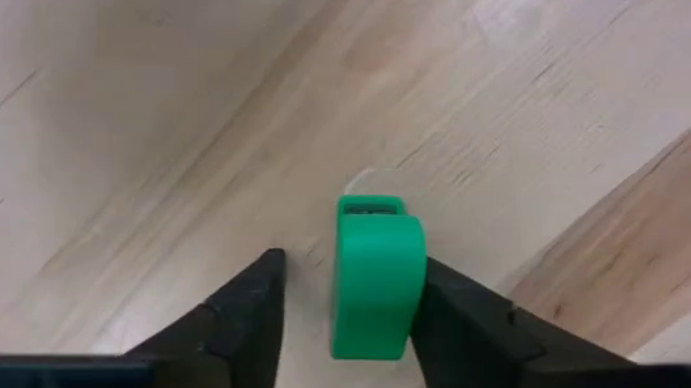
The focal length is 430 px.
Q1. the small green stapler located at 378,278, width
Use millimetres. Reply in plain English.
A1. Around 17 mm across.

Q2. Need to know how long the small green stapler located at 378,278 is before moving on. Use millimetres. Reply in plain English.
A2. Looks like 36 mm.

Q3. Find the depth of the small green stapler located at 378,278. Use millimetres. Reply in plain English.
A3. The small green stapler located at 378,278 sits about 80 mm away.

